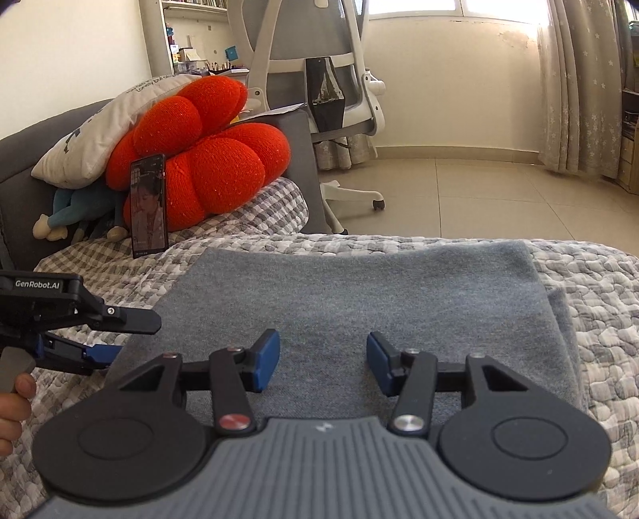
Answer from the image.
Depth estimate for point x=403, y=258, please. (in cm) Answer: The camera is 23.3 centimeters from point x=403, y=258.
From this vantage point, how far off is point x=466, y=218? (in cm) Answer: Maybe 114.9 centimeters.
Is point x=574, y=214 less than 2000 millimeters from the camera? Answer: Yes.
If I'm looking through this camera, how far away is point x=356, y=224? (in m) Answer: Depth: 1.230 meters.
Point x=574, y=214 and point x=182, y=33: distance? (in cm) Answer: Approximately 226.9 centimeters.
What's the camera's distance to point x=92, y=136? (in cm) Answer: Estimated at 40.1 centimeters.
